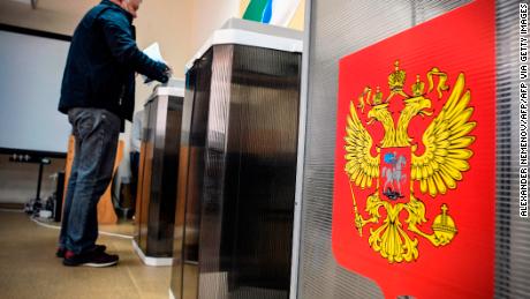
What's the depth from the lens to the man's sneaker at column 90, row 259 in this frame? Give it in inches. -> 103.3 in from the camera.
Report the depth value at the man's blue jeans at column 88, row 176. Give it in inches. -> Somewhere near 104.5 in.
